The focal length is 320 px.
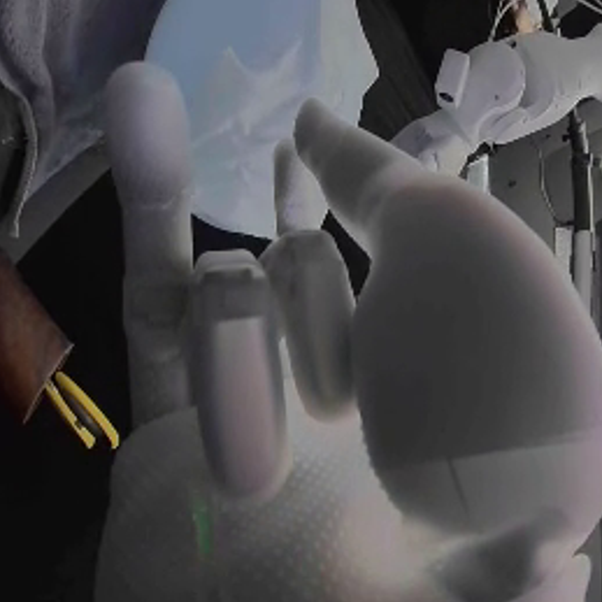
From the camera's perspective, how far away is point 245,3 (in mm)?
150

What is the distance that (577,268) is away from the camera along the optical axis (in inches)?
19.51

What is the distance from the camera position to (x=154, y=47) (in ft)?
0.540

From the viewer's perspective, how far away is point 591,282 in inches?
18.37

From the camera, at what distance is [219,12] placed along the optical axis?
0.152m
